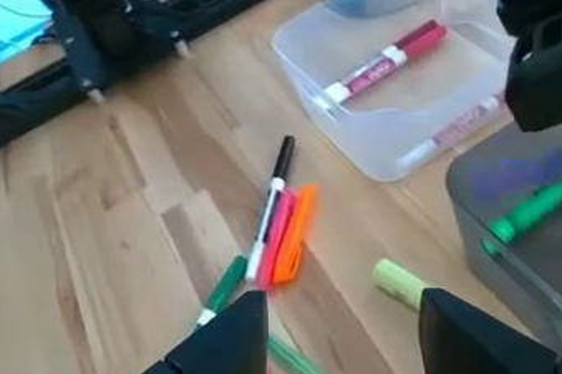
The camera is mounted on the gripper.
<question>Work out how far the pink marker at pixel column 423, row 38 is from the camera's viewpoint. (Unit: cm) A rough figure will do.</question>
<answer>48</answer>
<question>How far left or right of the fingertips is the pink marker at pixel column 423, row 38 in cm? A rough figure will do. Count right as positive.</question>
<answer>+10</answer>
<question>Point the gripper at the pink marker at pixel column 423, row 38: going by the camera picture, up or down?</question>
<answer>up</answer>
